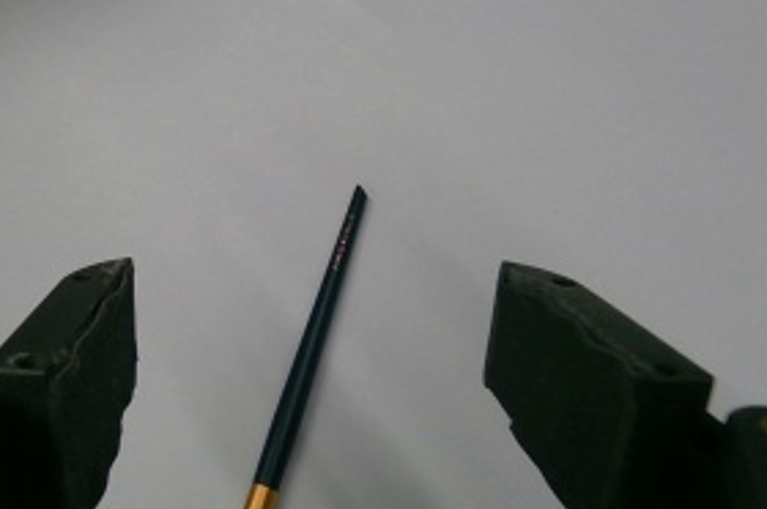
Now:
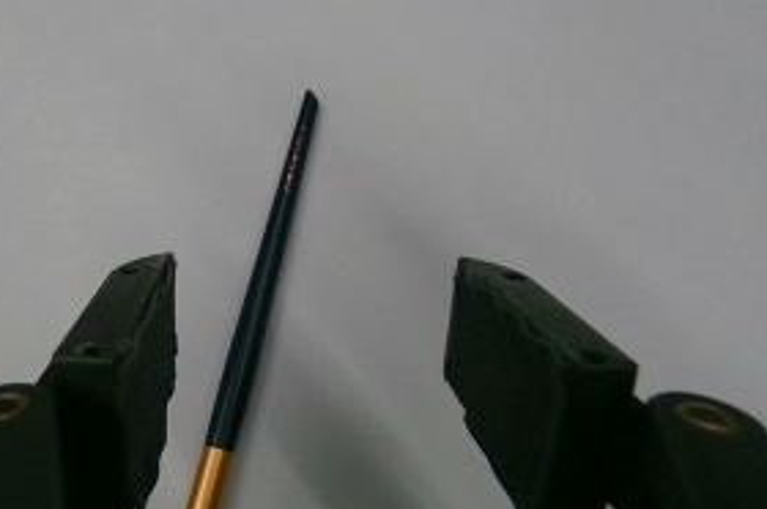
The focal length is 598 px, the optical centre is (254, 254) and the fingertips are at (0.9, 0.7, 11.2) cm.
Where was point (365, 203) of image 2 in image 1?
[416, 277]
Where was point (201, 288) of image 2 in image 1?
[251, 355]
